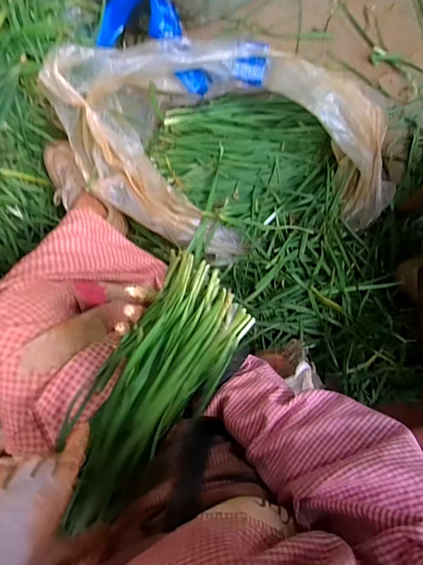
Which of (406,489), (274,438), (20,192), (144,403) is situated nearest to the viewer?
(406,489)

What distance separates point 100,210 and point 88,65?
257 mm

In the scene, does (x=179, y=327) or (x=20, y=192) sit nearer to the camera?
(x=179, y=327)

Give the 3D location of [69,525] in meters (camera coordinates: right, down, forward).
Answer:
(-0.156, 0.267, 0.392)

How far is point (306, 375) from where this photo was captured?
485 mm

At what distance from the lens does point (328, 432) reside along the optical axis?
33.3 centimetres

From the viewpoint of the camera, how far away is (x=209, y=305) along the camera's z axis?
1.201 ft

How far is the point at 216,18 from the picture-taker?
82.0 cm

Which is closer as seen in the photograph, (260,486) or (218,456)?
(260,486)

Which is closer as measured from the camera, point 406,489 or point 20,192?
point 406,489

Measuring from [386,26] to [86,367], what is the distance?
3.132 ft

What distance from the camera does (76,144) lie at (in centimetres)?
64.9

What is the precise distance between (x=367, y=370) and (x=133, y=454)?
19.07 inches

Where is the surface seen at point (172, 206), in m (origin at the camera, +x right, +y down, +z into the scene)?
(-0.077, -0.149, 0.702)

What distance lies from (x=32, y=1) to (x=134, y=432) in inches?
30.16

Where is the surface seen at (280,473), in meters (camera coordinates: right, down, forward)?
(0.066, 0.181, 0.338)

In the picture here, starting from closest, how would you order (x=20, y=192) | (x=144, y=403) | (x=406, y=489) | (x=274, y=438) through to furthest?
(x=406, y=489)
(x=274, y=438)
(x=144, y=403)
(x=20, y=192)

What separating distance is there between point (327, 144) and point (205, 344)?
58.7 cm

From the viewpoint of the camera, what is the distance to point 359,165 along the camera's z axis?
69.7cm

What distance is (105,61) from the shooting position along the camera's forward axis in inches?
23.80

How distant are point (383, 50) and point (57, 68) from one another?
0.69m

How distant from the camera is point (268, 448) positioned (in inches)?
13.63

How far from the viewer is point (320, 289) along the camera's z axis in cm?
67.1
